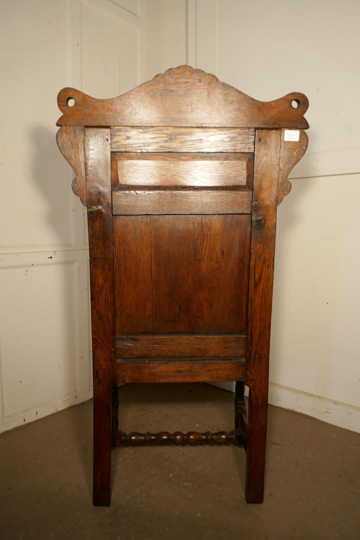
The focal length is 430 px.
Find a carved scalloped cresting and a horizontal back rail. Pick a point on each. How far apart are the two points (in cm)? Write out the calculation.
Carved scalloped cresting: pixel (182, 104), depth ≈ 110.4 cm
Horizontal back rail: pixel (182, 139), depth ≈ 112.0 cm
Offset in the image plane ≈ 8.3 cm
Depth offset = 112.0 - 110.4 = 1.6 cm
Straight-line distance = √(offset in the image plane² + depth offset²) = √(8.3² + 1.6²) = 8.5 cm
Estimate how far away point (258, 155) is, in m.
1.130
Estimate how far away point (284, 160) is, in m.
1.137
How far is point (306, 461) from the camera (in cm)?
146.4
